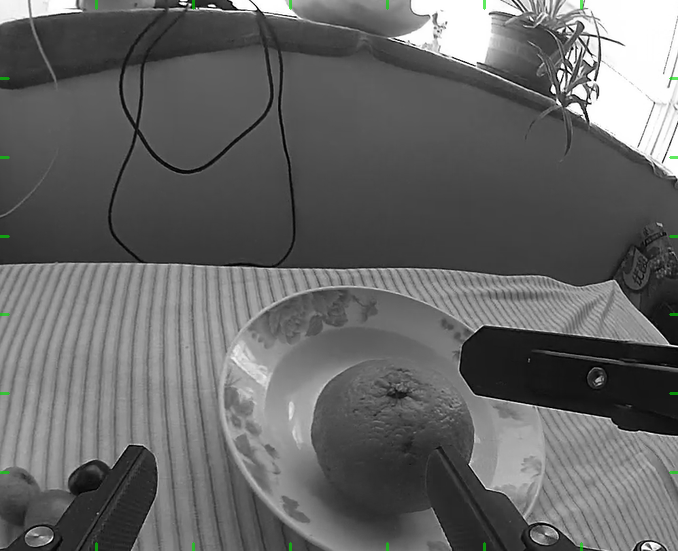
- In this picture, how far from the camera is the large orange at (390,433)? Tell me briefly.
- Somewhere near 15.0cm.
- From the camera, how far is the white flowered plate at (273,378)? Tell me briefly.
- Maybe 21.1cm.
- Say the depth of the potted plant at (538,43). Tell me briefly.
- Depth: 47.5cm.
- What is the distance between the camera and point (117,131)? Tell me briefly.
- Roughly 40.2cm from the viewpoint.
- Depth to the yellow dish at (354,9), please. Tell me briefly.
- 43.2cm.
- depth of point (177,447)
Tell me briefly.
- Somewhere near 17.9cm.
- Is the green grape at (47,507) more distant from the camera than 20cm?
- nope
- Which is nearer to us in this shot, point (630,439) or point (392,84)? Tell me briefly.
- Should be point (630,439).
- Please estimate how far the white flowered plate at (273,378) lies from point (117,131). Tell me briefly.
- Estimated: 35.8cm.
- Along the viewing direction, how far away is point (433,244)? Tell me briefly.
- It's 63.0cm away.
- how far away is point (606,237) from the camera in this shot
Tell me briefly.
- 74.3cm.
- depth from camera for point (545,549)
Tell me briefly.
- Close to 6.2cm.
